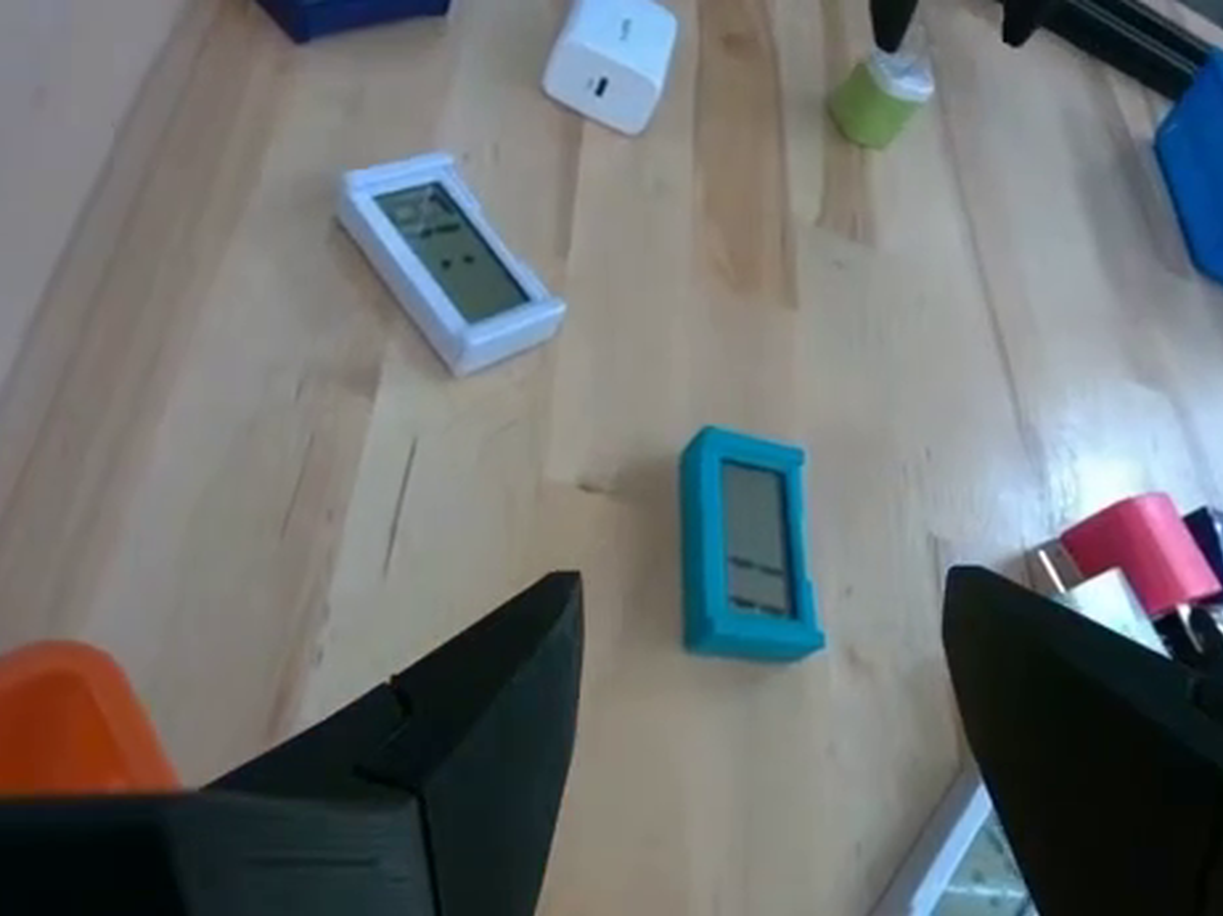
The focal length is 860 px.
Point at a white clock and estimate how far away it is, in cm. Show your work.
Position in the image: (485, 313)
Opposite edges: (378, 168), (517, 351)
Span in pixels = sqrt((517 - 378)^2 + (351 - 168)^2) = 230 px
Real span ≈ 6.5 cm
Depth = focal length * real span / span in pixels = 860 * 6.5 / 230 = 24.3 cm
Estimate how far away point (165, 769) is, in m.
0.119
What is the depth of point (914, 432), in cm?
31.4
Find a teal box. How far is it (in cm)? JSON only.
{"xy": [750, 618], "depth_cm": 22.8}
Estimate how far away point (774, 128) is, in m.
0.365
